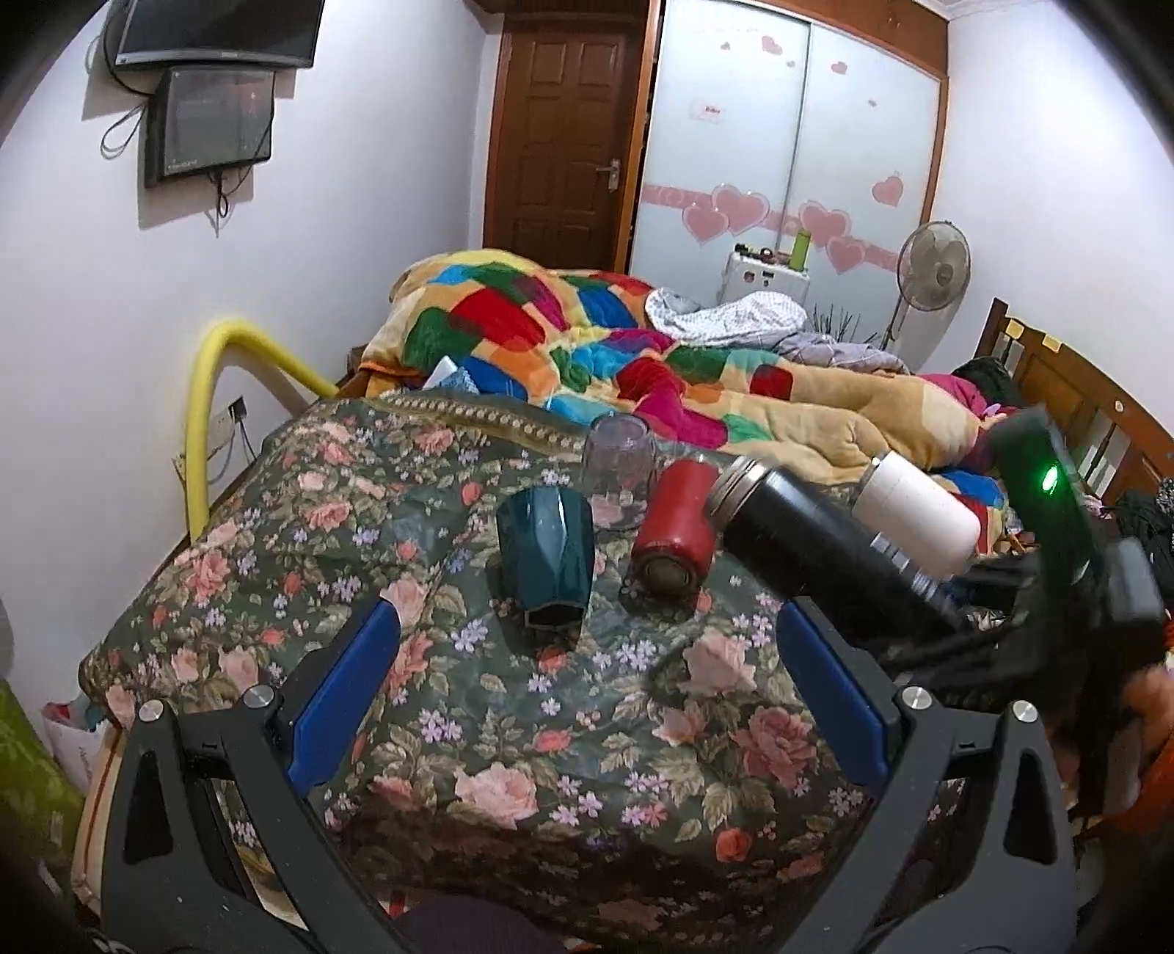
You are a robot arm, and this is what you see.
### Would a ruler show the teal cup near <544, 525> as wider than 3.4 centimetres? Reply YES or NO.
YES

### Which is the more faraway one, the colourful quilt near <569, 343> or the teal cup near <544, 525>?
colourful quilt

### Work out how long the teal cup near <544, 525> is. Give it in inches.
3.9

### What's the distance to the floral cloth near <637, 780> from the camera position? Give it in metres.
0.224

